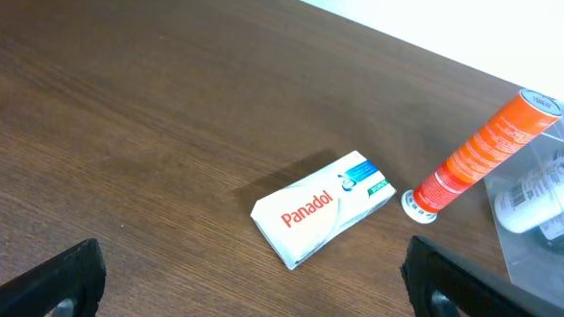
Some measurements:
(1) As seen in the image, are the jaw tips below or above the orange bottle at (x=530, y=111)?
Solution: Below.
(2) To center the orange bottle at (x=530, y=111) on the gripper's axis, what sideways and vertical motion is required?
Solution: Right 0.175 m; up 0.004 m.
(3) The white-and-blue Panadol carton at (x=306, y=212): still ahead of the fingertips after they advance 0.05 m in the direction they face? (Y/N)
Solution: Y.
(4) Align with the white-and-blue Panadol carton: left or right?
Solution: Right.
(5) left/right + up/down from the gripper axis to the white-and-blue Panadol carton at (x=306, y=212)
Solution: Right 0.038 m; down 0.075 m.
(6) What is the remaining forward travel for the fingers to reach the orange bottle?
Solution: 0.116 m.
